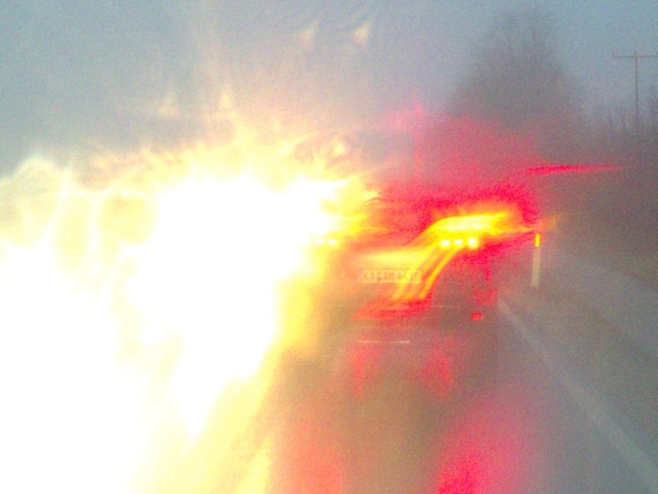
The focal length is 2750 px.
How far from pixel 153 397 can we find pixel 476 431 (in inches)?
99.8

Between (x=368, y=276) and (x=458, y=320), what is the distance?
771 millimetres

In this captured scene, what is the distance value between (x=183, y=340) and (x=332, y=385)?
1186 millimetres

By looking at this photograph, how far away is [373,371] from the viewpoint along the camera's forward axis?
21207 millimetres

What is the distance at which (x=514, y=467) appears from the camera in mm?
20875

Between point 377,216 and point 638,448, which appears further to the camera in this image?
point 377,216

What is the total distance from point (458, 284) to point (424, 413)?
103 cm

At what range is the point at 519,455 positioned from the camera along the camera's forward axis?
21.1 metres

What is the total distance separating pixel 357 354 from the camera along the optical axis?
21217 mm

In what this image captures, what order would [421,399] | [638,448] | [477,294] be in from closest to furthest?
[638,448] < [477,294] < [421,399]

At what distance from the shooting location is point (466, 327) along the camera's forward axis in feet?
69.1

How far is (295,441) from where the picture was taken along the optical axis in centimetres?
2116

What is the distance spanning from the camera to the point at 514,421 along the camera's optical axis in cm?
2114

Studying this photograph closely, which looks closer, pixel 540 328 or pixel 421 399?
pixel 540 328

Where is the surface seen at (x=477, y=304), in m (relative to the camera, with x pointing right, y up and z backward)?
(1.14, -0.43, -21.01)

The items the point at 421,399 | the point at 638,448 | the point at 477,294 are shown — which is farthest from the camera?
the point at 421,399

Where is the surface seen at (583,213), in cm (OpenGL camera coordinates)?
(409, 54, -4418)

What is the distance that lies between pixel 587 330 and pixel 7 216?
654cm

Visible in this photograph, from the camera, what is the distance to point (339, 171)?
2112 centimetres

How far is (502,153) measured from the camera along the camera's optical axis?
21.2 meters

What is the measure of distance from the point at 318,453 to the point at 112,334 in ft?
15.3

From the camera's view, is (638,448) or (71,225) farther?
(71,225)

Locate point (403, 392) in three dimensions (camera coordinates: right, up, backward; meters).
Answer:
(0.58, -1.12, -21.19)
